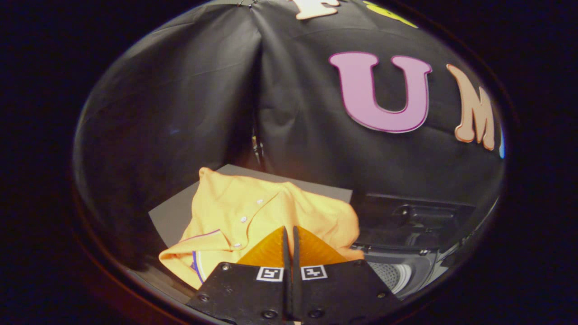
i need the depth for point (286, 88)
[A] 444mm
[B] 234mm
[A]
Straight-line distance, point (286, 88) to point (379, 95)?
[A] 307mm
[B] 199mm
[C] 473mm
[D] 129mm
[A]
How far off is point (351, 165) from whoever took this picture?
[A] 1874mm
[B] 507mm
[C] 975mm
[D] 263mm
[B]
